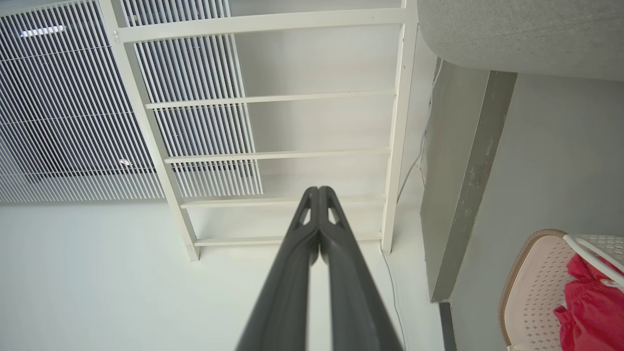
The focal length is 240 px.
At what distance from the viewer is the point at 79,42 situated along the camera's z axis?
788mm

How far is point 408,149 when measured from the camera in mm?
1032

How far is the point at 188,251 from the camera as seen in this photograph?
0.999 meters

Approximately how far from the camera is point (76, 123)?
0.950m

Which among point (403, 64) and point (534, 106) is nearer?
point (534, 106)

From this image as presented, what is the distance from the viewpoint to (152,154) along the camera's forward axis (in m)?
0.825

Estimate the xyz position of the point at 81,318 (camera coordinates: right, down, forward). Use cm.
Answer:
(-100.5, 63.7, 95.4)

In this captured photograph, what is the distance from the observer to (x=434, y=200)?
0.902m

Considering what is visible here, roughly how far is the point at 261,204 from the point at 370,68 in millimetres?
669

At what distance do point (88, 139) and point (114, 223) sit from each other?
1.322ft

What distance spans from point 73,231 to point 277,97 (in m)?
1.234

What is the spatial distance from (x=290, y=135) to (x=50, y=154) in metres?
1.115

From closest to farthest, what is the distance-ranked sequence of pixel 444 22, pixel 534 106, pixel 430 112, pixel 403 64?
1. pixel 444 22
2. pixel 534 106
3. pixel 403 64
4. pixel 430 112

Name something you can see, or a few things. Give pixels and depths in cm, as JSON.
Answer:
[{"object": "laundry basket", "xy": [531, 288], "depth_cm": 42.7}]

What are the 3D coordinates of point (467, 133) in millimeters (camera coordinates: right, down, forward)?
(437, -109, 669)

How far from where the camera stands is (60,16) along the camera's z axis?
742mm

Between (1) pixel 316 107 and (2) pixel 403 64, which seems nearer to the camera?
(2) pixel 403 64

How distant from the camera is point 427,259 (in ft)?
3.191
